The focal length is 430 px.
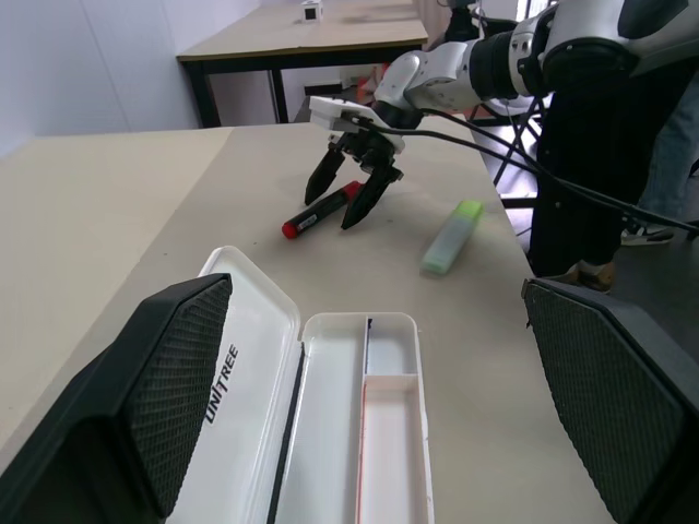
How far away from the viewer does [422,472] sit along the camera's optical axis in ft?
0.798

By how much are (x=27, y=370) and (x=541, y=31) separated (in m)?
0.487

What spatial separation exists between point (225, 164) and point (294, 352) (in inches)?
15.79

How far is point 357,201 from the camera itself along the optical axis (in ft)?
1.456

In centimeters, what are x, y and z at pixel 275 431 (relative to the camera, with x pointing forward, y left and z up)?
(26.7, 4.5, -10.4)

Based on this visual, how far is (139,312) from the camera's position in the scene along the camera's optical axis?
0.240 ft

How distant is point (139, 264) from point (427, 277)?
0.291 meters

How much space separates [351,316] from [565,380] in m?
0.255

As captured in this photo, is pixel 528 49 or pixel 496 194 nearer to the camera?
pixel 528 49

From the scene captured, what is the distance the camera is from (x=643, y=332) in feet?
0.223

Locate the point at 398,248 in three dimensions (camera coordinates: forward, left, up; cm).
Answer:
(41.8, -4.8, 1.6)

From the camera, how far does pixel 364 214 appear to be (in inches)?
17.76

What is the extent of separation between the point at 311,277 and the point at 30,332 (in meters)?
0.251

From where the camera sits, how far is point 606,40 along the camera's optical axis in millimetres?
296

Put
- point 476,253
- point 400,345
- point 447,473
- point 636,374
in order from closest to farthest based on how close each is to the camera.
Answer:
point 636,374, point 447,473, point 400,345, point 476,253

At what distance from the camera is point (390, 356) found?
0.310 meters

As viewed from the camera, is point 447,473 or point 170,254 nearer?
point 447,473

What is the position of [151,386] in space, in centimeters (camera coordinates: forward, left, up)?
(6.3, 2.9, -1.8)

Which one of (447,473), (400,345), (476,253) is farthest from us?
(476,253)

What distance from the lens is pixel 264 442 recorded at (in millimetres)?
260

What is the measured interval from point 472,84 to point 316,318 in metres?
0.251

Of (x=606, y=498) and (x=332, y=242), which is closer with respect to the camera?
(x=606, y=498)

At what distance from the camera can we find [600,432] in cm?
7.2
